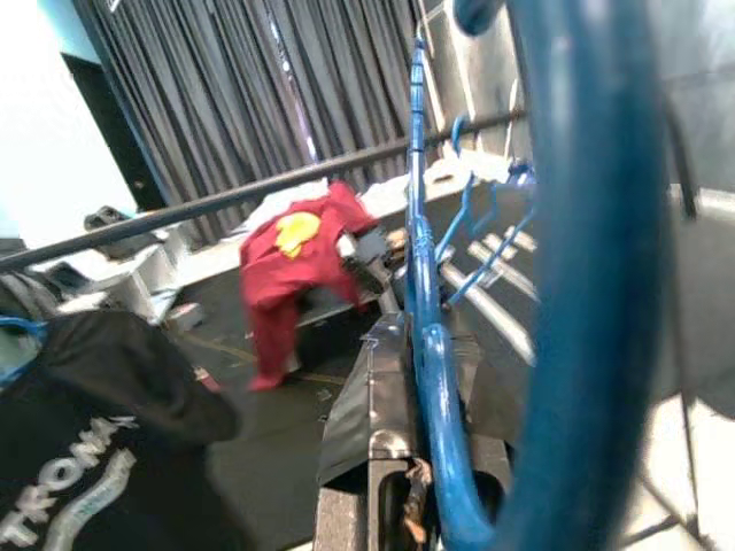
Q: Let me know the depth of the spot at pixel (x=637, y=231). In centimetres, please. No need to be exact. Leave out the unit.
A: 7
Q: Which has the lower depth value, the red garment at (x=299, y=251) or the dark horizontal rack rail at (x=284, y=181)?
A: dark horizontal rack rail
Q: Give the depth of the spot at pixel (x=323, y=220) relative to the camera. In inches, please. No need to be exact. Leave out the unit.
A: 67
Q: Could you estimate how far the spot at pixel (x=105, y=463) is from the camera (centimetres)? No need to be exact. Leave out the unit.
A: 54
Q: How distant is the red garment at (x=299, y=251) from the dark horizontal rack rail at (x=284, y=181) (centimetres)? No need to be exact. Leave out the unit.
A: 115
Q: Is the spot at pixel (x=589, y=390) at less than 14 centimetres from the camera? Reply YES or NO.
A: YES.
